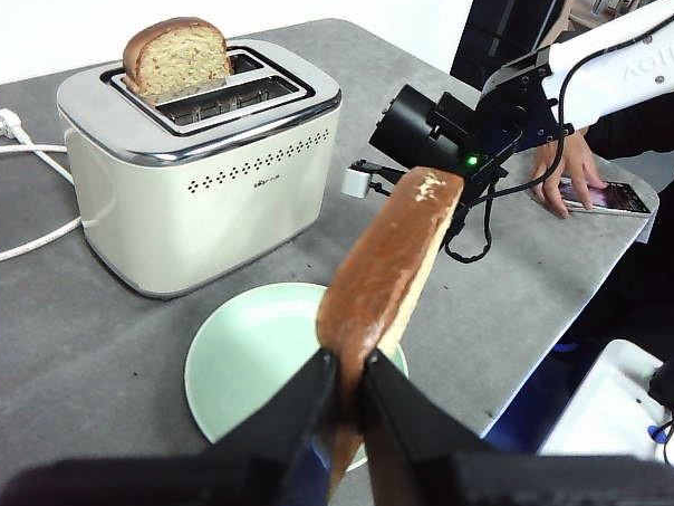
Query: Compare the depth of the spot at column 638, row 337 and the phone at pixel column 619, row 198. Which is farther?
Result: the spot at column 638, row 337
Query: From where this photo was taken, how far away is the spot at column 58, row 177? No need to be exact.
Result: about 622 mm
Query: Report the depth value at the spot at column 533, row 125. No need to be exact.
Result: about 412 mm
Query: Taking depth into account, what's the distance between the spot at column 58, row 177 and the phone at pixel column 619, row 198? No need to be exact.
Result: about 816 mm
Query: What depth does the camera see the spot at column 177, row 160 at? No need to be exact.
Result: about 396 mm
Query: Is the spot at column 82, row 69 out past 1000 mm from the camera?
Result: no
